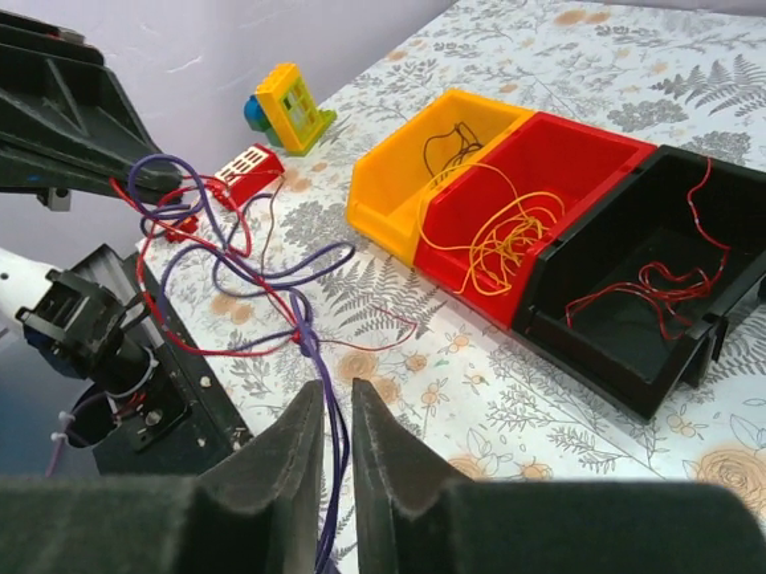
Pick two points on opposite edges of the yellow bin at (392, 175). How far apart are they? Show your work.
Physical size: about 18.1 cm
Edge pixels: (367, 234), (477, 97)
Size in pixels = sqrt((477 - 367)^2 + (234 - 97)^2) = 176 px
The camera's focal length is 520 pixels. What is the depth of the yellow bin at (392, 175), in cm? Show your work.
Depth = focal length * physical size / size in pixels = 520 * 18.1 / 176 = 53.5 cm
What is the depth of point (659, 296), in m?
0.40
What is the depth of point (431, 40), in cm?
82.4
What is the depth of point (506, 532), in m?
0.03
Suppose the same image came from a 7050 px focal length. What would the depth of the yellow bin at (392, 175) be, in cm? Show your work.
Depth = focal length * physical size / size in pixels = 7050 * 18.1 / 176 = 725.0 cm
